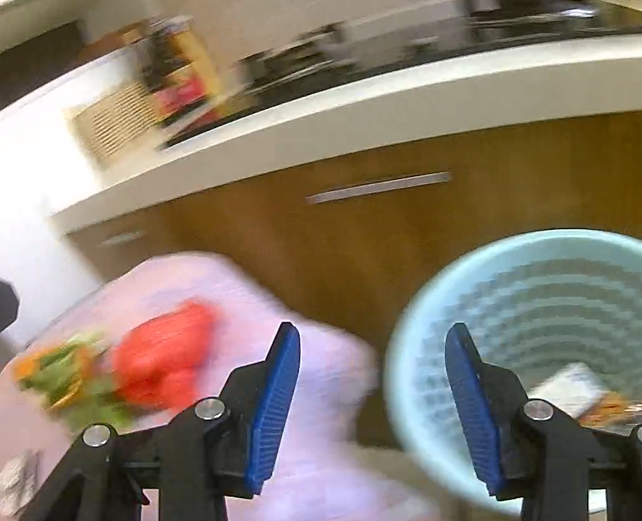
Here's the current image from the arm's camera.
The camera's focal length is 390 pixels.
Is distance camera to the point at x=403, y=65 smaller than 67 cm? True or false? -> true
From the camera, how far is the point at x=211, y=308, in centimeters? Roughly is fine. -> 32 cm
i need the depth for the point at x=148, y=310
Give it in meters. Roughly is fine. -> 0.41 m
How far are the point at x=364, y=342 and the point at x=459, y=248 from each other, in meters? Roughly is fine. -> 0.24 m
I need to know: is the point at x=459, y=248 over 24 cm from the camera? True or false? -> true
